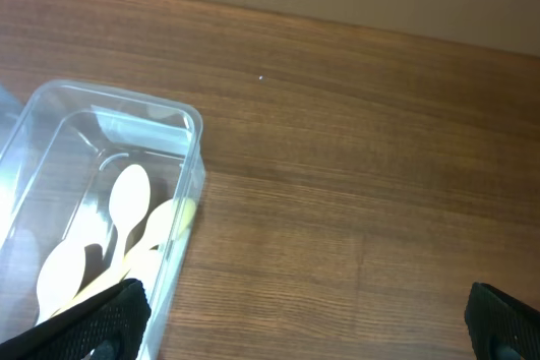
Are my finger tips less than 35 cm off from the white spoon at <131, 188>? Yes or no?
Yes
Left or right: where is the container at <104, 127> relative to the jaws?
Left
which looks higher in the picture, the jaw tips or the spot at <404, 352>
The jaw tips
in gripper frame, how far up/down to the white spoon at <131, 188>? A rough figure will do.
Down 3 in
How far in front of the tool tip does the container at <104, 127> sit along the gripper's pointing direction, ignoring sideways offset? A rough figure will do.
9 in
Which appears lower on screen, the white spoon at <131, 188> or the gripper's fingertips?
The gripper's fingertips
